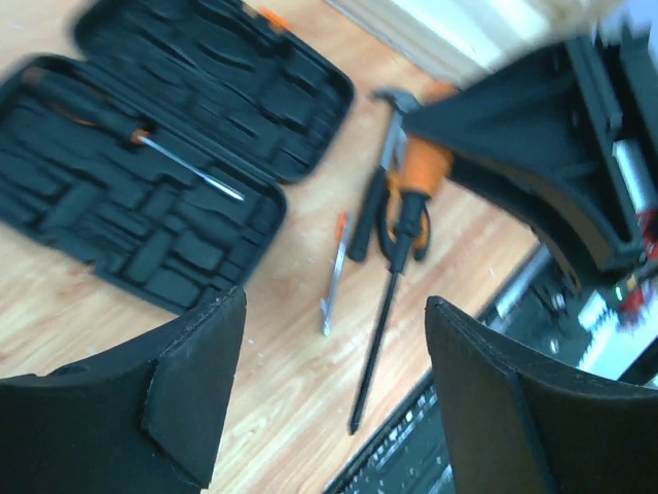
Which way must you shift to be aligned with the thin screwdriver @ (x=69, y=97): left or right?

Left

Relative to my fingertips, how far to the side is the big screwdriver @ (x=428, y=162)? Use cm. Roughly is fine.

Right by 5 centimeters

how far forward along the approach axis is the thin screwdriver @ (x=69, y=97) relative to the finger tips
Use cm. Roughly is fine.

Approximately 22 centimeters

